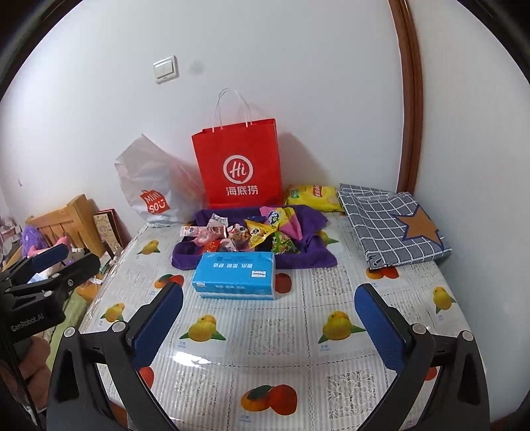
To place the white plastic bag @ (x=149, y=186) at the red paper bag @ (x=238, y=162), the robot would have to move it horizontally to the right in the image.
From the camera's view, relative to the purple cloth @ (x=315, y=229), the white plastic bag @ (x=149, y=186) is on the left.
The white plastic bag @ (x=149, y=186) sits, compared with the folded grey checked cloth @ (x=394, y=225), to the left in the photo.
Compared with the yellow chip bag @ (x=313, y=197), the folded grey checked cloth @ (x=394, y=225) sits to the right in the photo.
